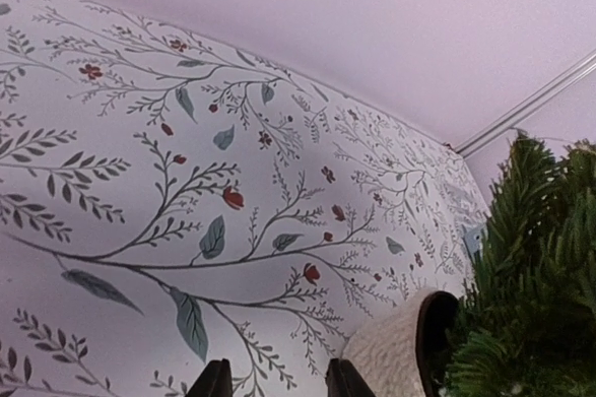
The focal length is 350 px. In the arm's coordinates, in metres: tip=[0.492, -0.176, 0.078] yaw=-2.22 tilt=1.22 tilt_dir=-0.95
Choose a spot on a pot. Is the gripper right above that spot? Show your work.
Pot: pixel (389, 350)
Spot straight below the gripper: (180, 390)
Gap right in the picture ≈ 0.105 m
Gap up in the picture ≈ 0.026 m
Picture right, in the arm's axes = (cos(yaw), sin(yaw)) = (cos(-2.22), sin(-2.22)) = (-0.605, -0.797)
Picture up, in the arm's axes = (-sin(yaw), cos(yaw)) = (0.797, -0.605)
Move = gap right × picture right + gap up × picture up = 0.105 × (-0.605, -0.797) + 0.026 × (0.797, -0.605) = (-0.043, -0.099) m
Goal = tip + move = (0.492, -0.176) + (-0.043, -0.099) = (0.449, -0.275) m
Length of the move = √((-0.043)² + (-0.099)²) = 0.108 m
Lined up (within 0.02 m)? 0.108 ≥ 0.02, so no
